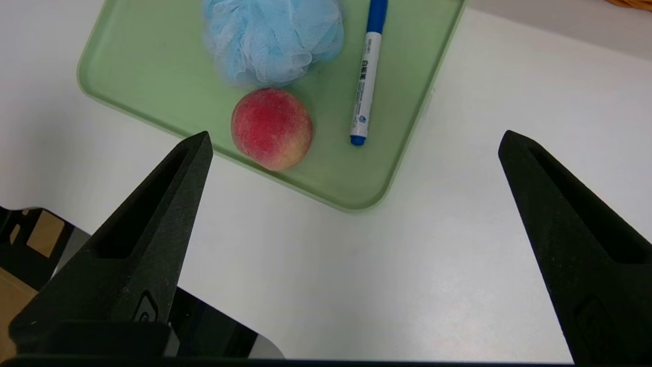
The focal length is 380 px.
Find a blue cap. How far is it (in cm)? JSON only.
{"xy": [379, 0], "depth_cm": 35.9}
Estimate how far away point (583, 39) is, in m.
0.33
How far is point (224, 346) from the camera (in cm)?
49.6
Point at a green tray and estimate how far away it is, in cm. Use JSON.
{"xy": [146, 69], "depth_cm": 42.6}
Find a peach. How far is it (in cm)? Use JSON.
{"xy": [270, 120], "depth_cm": 31.4}
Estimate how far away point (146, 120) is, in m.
0.41
